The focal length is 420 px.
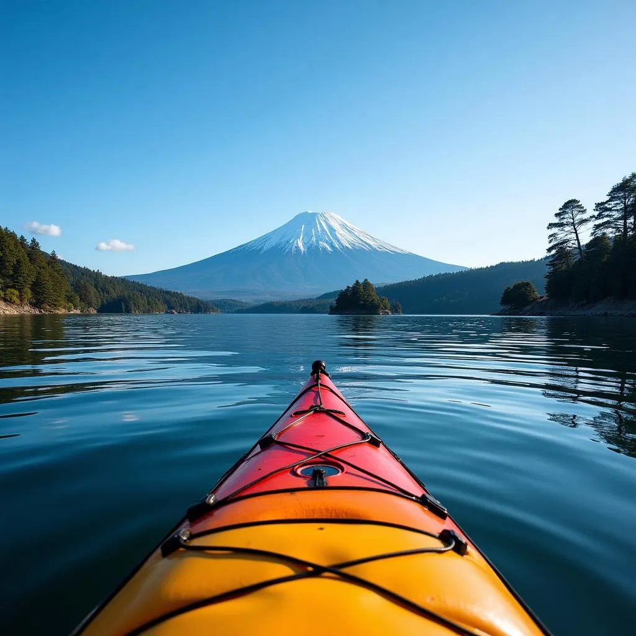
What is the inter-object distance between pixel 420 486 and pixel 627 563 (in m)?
1.88

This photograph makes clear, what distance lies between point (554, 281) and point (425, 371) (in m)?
65.2

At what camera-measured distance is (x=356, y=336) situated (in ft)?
100

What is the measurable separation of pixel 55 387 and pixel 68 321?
48.3 meters

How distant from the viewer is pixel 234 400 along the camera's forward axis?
9.51 metres

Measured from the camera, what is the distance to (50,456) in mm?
5887

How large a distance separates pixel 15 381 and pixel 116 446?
7.00 meters

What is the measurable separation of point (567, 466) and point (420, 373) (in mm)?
7901

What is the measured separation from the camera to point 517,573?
3.29 m

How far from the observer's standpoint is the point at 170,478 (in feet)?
16.7

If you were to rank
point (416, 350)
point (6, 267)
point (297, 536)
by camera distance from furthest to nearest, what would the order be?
point (6, 267) → point (416, 350) → point (297, 536)

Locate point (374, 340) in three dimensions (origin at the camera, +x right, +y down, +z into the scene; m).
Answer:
(3.72, 1.46, 27.98)

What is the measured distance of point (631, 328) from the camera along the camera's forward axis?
3053 cm

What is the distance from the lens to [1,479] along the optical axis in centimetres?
505

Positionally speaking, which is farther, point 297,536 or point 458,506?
point 458,506

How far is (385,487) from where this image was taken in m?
2.92

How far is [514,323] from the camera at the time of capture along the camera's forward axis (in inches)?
1877

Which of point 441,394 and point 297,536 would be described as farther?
point 441,394

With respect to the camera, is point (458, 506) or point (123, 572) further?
point (458, 506)

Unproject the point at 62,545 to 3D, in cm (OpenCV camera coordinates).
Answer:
(-219, 195, 363)

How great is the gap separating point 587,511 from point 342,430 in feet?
8.69

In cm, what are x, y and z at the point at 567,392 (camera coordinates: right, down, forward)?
(600, 180, 1018)

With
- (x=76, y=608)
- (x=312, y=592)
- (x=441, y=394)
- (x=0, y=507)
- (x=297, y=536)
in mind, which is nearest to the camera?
(x=312, y=592)
